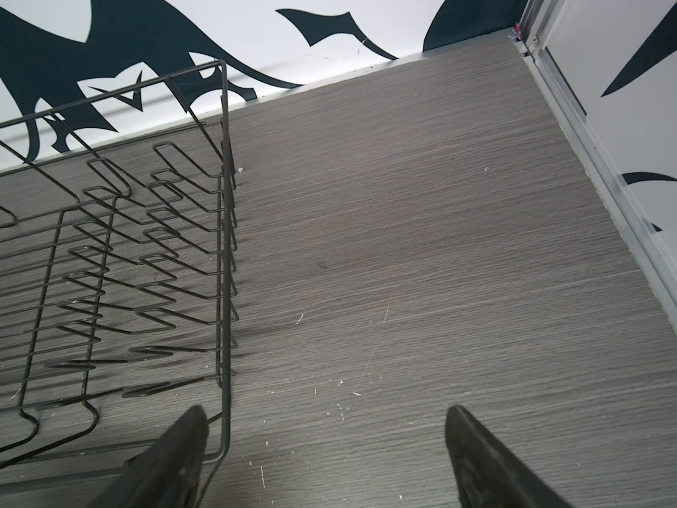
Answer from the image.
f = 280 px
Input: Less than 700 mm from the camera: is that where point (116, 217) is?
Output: Yes.
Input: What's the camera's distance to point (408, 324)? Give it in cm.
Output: 29.0 cm.
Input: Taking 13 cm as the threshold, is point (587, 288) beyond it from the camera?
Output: Yes.
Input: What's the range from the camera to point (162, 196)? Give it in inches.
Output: 15.6 in.
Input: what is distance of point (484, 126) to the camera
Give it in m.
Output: 0.364 m.
